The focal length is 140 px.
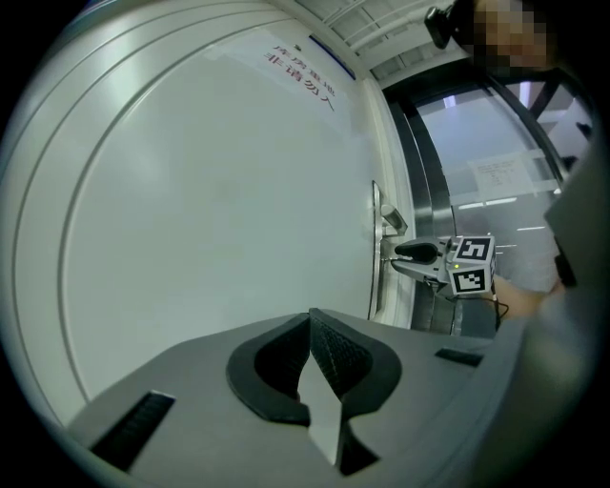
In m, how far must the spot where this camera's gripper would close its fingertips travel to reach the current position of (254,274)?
0.068

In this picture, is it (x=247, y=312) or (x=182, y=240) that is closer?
(x=182, y=240)

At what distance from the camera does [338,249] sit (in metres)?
0.221

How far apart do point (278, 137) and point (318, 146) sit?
7.8 centimetres

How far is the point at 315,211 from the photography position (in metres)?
0.194

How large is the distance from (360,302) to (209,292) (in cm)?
25.3

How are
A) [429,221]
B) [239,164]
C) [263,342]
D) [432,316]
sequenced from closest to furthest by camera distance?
1. [263,342]
2. [239,164]
3. [432,316]
4. [429,221]

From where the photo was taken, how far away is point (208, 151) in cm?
10.6

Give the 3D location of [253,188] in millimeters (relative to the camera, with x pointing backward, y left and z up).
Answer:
(-137, 56, 56)

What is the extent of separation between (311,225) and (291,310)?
0.108 m

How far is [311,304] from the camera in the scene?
17.7 cm

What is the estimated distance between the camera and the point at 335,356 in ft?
0.248

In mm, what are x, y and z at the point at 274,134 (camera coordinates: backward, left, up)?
(-156, 43, 138)

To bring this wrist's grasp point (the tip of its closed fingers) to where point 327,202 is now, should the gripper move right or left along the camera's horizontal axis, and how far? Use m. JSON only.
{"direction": "right", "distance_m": 0.021}

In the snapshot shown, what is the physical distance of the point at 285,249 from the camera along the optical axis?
0.519 feet

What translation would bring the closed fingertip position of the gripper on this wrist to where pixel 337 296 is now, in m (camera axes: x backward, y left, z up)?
(-0.103, -0.038, -0.031)

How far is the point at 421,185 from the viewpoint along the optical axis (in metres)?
0.607

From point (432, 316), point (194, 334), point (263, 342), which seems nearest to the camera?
point (263, 342)

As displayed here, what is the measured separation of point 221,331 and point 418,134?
4.279 feet

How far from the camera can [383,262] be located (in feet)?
1.057

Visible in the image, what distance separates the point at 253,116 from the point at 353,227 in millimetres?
229

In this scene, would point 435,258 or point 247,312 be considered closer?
point 247,312

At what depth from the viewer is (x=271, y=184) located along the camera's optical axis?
151 mm

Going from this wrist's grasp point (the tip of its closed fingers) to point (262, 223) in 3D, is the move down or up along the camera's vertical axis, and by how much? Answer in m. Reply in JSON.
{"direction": "up", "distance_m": 0.073}

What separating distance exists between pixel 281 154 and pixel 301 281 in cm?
15.9

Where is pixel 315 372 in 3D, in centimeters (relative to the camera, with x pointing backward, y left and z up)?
(-16.9, -1.0, -19.1)

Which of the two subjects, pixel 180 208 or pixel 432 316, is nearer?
pixel 180 208
